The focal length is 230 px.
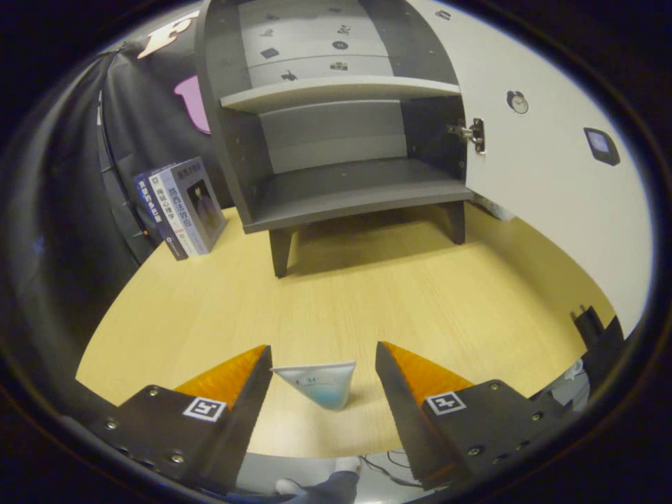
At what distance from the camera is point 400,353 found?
12.1cm

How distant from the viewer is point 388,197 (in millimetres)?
286

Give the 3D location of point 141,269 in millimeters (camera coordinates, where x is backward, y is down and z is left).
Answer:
(-465, 48, 535)

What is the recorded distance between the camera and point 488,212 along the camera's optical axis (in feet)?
1.45

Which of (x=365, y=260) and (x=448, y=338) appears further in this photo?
(x=365, y=260)

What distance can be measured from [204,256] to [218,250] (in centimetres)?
3.6

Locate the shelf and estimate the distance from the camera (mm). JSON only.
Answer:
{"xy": [339, 91], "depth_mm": 252}

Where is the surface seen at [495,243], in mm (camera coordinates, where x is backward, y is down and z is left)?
(-348, -22, -292)

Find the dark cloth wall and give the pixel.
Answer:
[80, 231]

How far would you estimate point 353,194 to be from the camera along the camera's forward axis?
307mm

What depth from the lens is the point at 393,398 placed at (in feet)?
0.32

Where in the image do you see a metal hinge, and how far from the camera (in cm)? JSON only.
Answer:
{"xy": [470, 133], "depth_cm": 23.4}

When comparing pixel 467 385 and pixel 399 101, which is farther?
pixel 399 101

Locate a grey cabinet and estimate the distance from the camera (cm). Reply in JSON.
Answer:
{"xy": [353, 189], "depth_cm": 32.5}

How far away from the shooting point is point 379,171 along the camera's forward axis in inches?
15.53

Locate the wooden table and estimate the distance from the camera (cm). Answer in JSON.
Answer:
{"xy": [360, 294], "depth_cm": 30.3}

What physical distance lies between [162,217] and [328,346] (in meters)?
0.45

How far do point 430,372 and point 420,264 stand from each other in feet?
0.84

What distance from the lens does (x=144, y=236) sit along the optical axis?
567 mm

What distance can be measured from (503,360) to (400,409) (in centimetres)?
18.7

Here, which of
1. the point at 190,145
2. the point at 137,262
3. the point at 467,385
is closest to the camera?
the point at 467,385

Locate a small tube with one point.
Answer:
[319,383]

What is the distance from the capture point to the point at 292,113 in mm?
392
